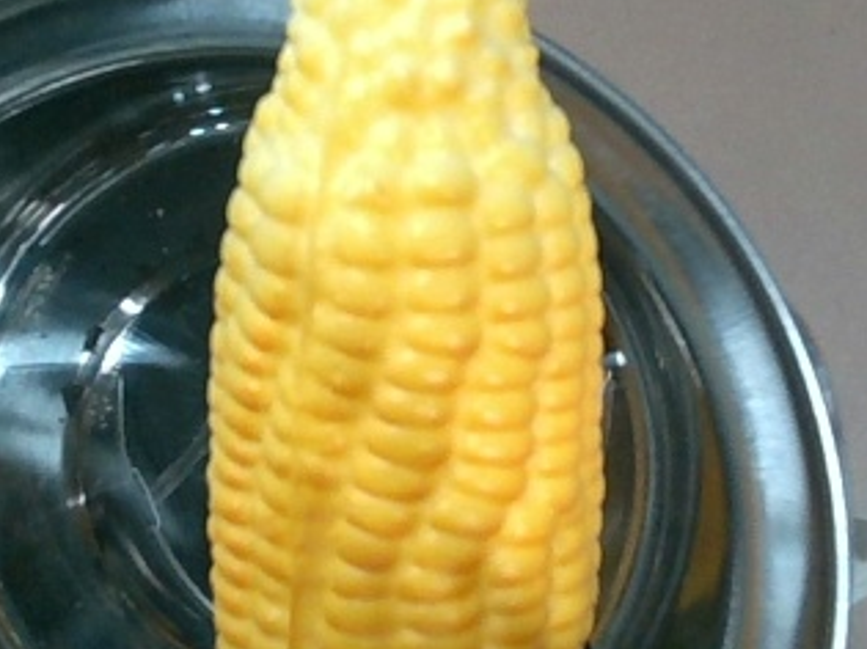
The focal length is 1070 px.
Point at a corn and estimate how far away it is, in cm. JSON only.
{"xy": [408, 284], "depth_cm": 10.2}
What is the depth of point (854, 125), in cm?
32.8
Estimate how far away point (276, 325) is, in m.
0.107
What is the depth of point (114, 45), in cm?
20.0
